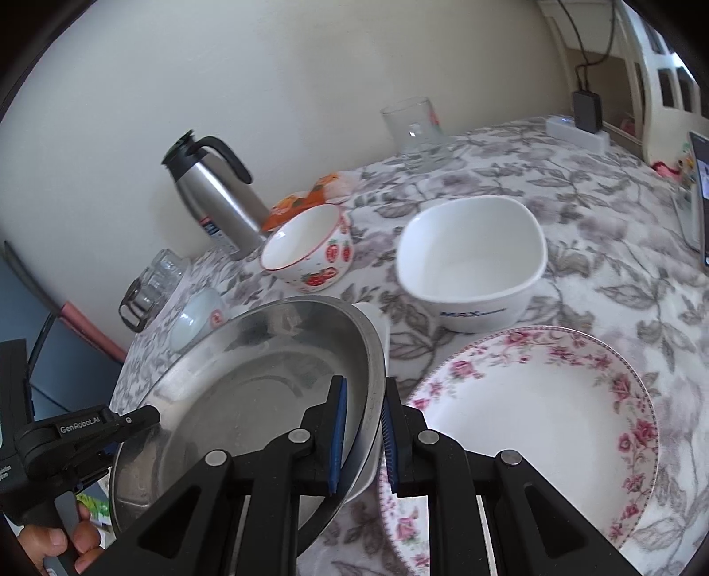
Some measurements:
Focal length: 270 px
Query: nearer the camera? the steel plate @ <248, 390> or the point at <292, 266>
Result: The steel plate @ <248, 390>.
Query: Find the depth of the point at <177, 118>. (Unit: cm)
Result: 39.7 centimeters.
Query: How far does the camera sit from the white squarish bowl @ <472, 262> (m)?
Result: 0.240 meters.
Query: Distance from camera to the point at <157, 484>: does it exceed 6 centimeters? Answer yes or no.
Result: Yes.
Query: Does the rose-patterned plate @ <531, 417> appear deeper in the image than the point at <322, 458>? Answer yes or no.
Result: Yes.
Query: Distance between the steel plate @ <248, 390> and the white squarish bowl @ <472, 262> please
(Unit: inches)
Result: 8.9 inches.
